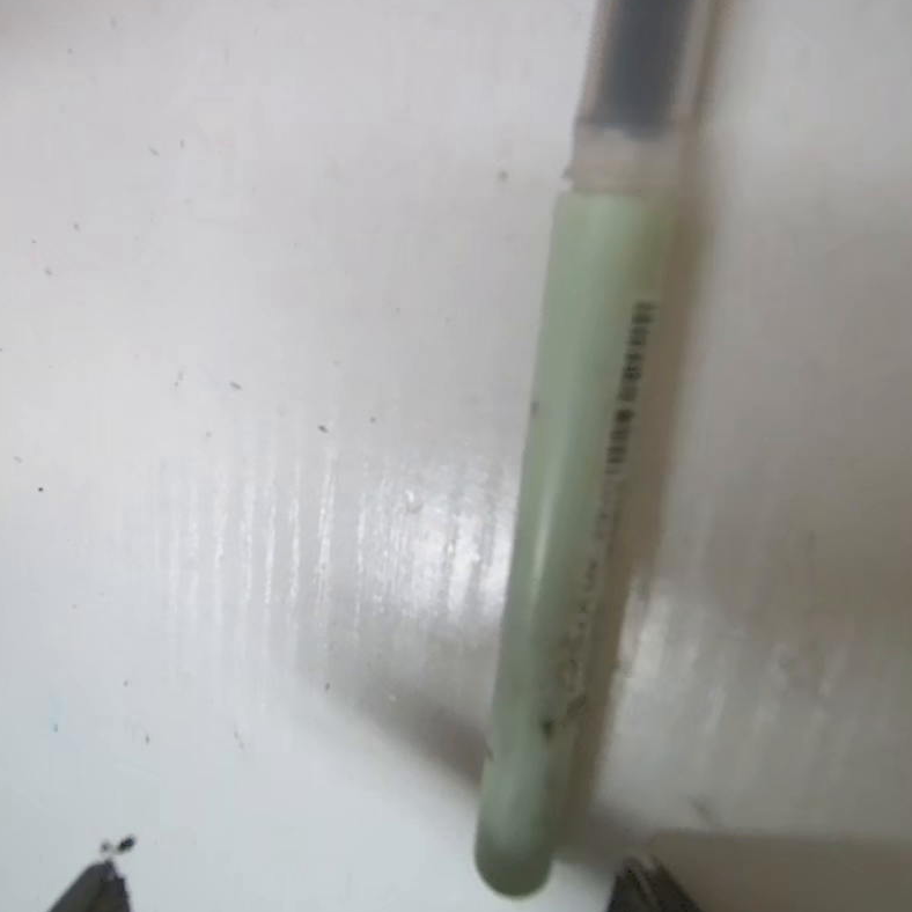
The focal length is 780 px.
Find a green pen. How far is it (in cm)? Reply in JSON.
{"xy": [579, 463], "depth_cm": 9.0}
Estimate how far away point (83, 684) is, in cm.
16.7
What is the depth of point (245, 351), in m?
0.119
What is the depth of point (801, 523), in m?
0.079
